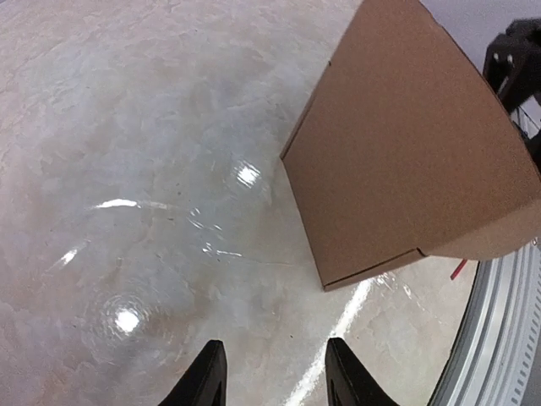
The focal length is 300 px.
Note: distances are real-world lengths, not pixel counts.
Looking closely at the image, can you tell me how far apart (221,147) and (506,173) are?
0.19m

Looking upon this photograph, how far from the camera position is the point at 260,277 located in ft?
0.64

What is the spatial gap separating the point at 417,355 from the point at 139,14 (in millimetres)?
435

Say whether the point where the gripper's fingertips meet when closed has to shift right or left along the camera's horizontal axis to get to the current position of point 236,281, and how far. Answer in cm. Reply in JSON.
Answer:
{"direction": "left", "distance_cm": 2.4}

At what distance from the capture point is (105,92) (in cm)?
22.0

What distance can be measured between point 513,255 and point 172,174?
1.219 feet

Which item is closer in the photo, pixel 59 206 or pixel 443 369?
pixel 59 206

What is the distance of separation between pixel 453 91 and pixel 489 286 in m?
0.26

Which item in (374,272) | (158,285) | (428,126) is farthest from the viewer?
(158,285)

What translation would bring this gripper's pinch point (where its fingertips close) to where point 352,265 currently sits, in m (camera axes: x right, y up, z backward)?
(0.044, 0.016, -0.068)

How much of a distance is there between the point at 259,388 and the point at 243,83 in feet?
0.81

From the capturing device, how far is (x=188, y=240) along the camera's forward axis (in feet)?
0.63

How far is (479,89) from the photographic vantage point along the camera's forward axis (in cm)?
7.2

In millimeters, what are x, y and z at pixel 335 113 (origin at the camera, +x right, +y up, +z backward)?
(34, 48, -153)

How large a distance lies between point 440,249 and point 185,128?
198 mm

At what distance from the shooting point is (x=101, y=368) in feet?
0.47

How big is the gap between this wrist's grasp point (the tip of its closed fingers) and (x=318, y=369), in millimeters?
107

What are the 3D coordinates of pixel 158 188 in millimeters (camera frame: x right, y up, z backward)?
(-80, 11, -201)

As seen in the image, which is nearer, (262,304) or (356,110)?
(356,110)

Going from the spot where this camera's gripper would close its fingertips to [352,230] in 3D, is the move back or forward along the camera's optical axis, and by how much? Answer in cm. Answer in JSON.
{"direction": "forward", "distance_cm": 6.3}

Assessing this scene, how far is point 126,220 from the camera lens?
186 millimetres

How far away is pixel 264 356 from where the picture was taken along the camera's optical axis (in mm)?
174

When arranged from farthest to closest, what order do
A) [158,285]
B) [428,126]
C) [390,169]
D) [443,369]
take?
[443,369]
[158,285]
[390,169]
[428,126]

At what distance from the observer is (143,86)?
0.23 metres

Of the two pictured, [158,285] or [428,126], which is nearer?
[428,126]

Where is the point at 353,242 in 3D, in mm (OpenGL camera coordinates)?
(45, -21, -158)

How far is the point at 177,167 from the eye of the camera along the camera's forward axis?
0.21 metres
